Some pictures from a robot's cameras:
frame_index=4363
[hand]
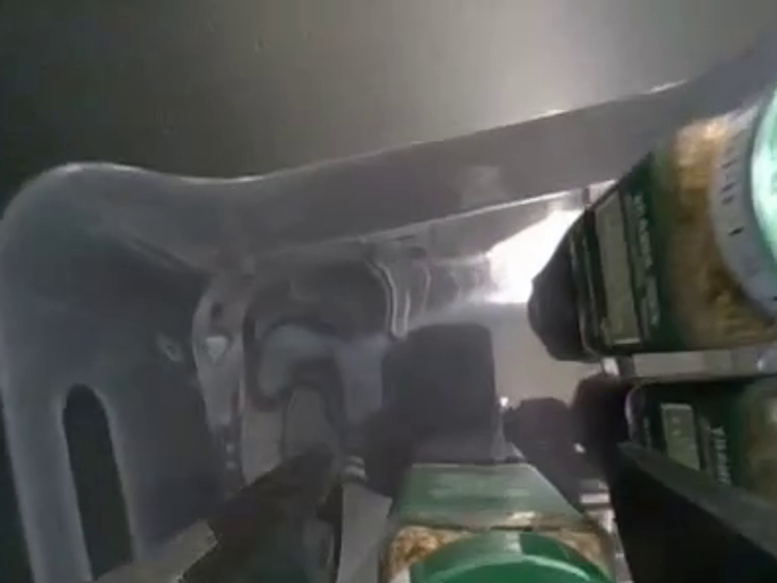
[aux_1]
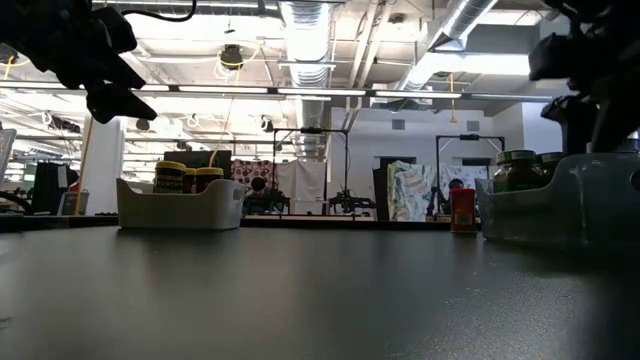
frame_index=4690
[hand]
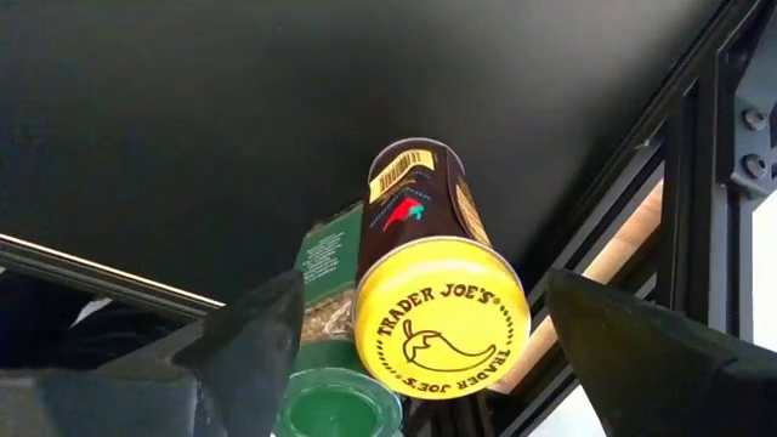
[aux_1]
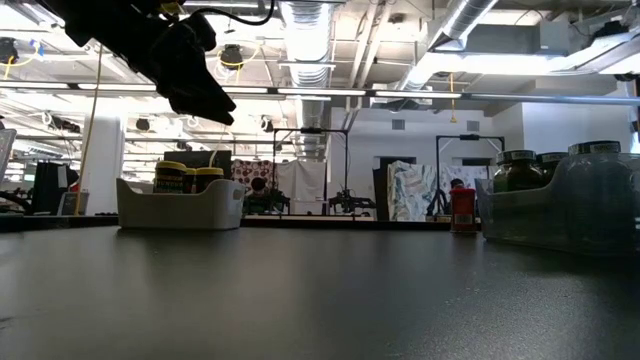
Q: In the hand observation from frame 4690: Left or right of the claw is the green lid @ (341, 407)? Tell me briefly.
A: Left!
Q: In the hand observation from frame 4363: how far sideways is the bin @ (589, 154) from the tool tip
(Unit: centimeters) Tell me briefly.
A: Best guess: 4.3 cm to the right.
